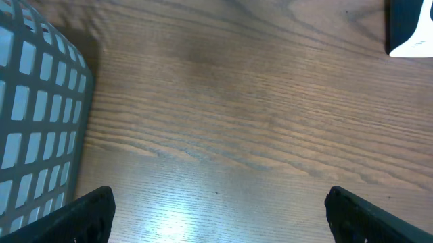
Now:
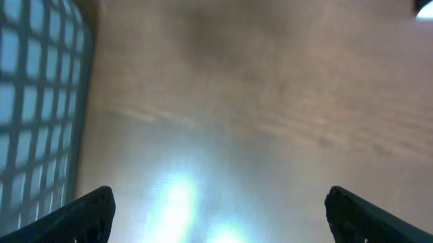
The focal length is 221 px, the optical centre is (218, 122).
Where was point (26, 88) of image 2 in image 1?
[31, 131]
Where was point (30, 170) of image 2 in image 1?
[27, 210]
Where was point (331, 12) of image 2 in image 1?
[313, 53]
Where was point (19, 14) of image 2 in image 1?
[31, 68]
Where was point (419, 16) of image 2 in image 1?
[391, 56]
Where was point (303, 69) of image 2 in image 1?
[290, 104]
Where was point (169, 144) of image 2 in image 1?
[164, 177]
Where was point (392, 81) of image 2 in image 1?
[373, 114]
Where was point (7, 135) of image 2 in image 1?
[9, 178]
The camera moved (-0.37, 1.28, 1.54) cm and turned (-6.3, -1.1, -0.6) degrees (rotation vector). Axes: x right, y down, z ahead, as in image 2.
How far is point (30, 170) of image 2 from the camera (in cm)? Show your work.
Same point in image 1: (27, 210)
Lens distortion: small
With the camera's turn undone = (27, 210) rotated by (6.3, 1.1, 0.6) degrees = (40, 180)
Shift in x = 40 − 30 = 10 px
Pixels from centre = 40 − 218 = -178 px
Depth = (focal length × move right − pixels from centre × move ahead) / shift = (221 × (-0.37) − (-178) × 1.54) / 10 = (-81.77 − (-274.12)) / 10 = 192.35 / 10 = 19.2 cm
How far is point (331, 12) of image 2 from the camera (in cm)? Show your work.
Same point in image 1: (313, 53)
Lens distortion: small
With the camera's turn undone = (313, 53) rotated by (6.3, 1.1, 0.6) degrees = (323, 26)
Shift in y = 26 − 12 = 14 px
Pixels from centre = 26 − 122 = -96 px
Depth = (focal length × move down − pixels from centre × move ahead) / shift = (221 × 1.28 − (-96) × 1.54) / 14 = (282.88 − (-147.84)) / 14 = 430.72 / 14 = 30.8 cm
